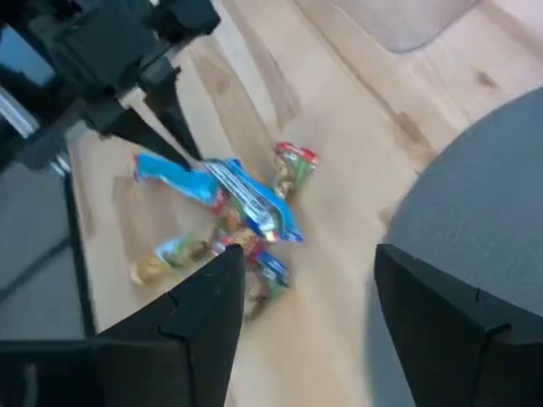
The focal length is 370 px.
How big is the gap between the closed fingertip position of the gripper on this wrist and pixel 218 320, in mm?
41

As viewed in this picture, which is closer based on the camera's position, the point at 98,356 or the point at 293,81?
the point at 98,356

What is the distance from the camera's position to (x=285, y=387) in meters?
0.288

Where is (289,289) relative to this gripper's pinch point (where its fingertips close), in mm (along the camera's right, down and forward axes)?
(1, 55, 202)

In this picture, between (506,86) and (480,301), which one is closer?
(480,301)

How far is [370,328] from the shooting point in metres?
0.270

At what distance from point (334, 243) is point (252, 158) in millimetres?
124

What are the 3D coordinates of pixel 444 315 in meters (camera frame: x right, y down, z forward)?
(0.033, 0.021, 0.069)

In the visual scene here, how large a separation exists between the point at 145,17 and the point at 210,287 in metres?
0.216

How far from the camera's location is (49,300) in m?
1.755

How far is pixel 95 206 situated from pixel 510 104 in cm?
45.4

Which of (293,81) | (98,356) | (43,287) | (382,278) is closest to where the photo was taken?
(98,356)

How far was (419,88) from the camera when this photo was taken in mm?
307

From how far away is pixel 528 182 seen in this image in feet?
0.808

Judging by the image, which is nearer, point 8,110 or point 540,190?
point 540,190

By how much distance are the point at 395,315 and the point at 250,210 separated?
0.727 feet

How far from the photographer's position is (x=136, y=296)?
391mm

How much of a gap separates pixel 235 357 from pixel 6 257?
88.90 inches

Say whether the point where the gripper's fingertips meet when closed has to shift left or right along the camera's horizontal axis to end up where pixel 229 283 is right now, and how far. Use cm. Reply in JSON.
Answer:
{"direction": "left", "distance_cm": 2.3}

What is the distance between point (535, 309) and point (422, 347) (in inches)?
7.91

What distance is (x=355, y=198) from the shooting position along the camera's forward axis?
12.03 inches

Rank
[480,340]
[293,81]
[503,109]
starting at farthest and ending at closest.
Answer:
[293,81]
[503,109]
[480,340]

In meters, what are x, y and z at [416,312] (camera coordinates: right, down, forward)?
(0.032, 0.024, 0.080)

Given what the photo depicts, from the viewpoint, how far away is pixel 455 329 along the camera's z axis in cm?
6.6

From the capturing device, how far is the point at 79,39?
22.5 cm

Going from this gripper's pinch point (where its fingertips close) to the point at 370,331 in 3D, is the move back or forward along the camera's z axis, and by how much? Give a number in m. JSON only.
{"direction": "forward", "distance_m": 0.161}

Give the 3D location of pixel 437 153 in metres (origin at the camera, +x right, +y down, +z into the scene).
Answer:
(0.129, -0.039, 0.284)
